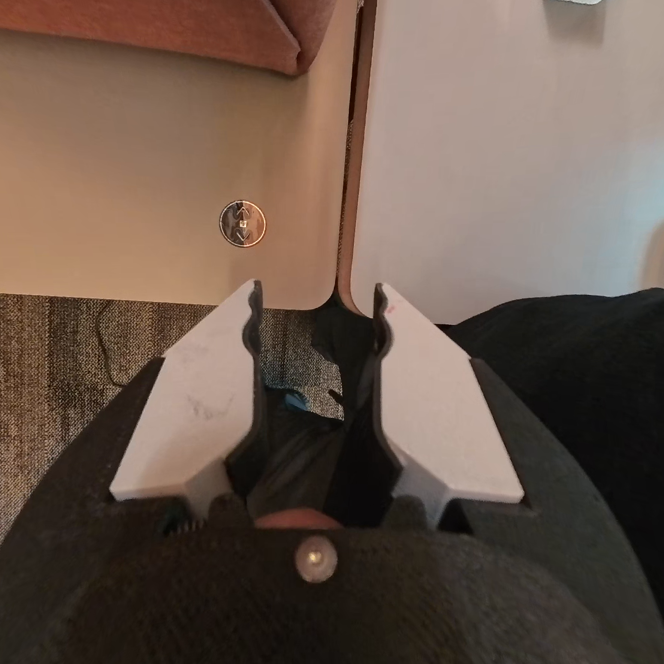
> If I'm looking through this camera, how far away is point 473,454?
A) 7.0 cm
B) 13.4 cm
A)
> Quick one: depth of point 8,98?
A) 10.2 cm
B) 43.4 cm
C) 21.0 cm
C)
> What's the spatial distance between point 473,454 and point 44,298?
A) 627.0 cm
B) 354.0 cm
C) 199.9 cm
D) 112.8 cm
D)
